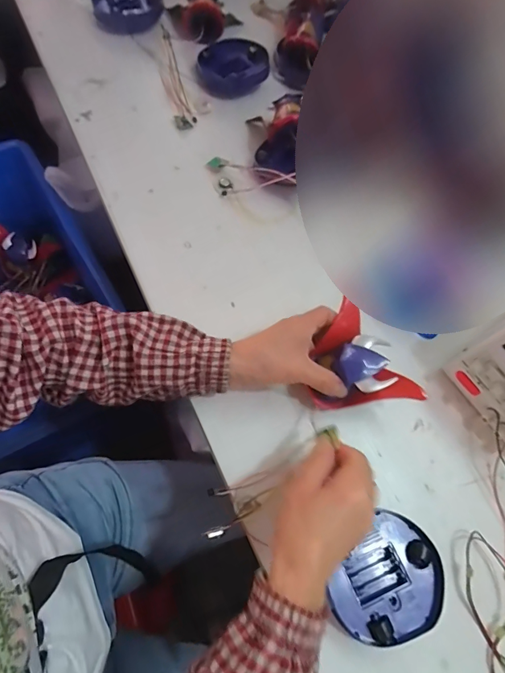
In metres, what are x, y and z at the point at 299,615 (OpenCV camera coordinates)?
(0.032, 0.189, 0.261)

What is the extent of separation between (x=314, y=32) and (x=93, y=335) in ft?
1.88

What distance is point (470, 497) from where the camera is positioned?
0.42m

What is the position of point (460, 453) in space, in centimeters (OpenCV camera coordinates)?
(23.3, 13.3, 44.4)

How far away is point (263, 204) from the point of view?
520 mm

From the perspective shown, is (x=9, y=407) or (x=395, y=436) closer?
(x=9, y=407)

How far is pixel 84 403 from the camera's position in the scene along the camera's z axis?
709mm

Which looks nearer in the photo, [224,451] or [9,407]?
[9,407]

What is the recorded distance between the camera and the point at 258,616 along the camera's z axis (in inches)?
10.47

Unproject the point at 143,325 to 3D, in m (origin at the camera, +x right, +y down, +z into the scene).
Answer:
(-0.100, -0.010, 0.355)

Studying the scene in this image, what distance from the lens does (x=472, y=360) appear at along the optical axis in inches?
16.62

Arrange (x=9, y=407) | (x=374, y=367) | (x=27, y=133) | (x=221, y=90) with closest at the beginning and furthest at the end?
(x=9, y=407)
(x=374, y=367)
(x=221, y=90)
(x=27, y=133)

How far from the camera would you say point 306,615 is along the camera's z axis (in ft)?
0.86

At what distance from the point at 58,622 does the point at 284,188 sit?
53.8 cm

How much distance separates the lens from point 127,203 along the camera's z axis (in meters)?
0.52

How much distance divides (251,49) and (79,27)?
273 mm

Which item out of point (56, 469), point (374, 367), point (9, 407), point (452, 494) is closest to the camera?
point (9, 407)

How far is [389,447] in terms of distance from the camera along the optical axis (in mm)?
435

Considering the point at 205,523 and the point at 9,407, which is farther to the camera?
the point at 205,523

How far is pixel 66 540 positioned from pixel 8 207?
607 mm

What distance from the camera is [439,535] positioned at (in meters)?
0.41

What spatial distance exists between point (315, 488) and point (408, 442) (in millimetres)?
185
